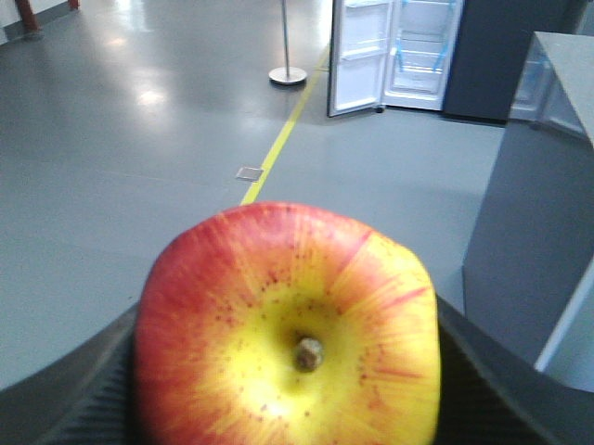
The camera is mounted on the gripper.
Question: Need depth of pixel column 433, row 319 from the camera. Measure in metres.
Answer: About 0.093 m.

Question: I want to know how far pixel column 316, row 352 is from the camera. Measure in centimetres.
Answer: About 9.1 cm.

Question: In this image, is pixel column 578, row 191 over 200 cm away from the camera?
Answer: No.

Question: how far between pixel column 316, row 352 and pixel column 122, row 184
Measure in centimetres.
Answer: About 234.3 cm.

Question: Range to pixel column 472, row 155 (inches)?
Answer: About 97.7 in.

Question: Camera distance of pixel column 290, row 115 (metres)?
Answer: About 2.855 m.

